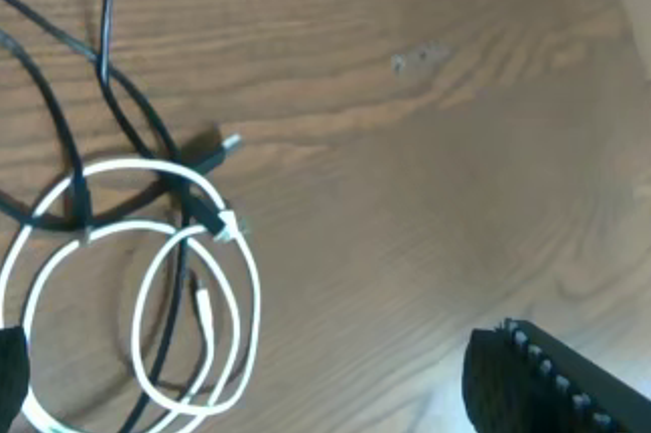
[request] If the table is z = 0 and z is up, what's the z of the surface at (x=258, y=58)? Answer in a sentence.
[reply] It's 0.0cm up.
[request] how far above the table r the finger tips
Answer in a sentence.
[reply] The tips are 21.5cm up.
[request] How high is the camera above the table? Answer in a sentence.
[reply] It's 29.4cm up.
